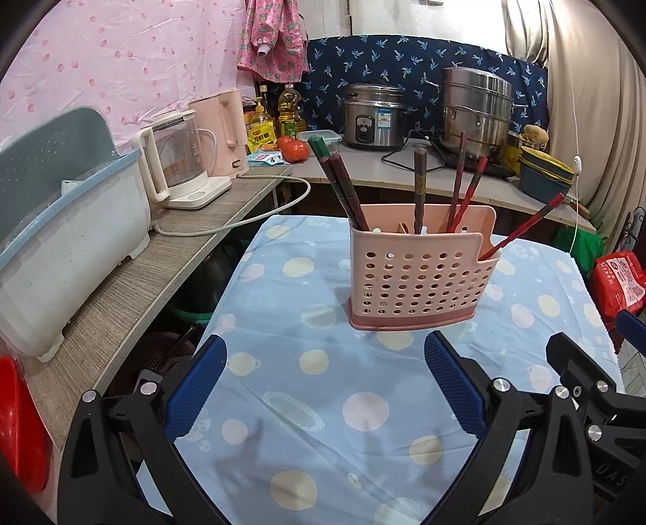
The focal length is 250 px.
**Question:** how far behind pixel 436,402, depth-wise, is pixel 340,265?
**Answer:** roughly 19.2 cm

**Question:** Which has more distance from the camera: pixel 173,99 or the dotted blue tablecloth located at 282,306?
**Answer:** pixel 173,99

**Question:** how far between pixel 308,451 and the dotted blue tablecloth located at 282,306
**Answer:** roughly 20.4 cm

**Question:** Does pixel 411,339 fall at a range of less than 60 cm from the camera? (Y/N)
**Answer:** Y

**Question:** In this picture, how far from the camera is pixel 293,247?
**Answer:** roughly 45.9 cm

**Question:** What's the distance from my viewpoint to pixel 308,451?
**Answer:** roughly 19.3 cm

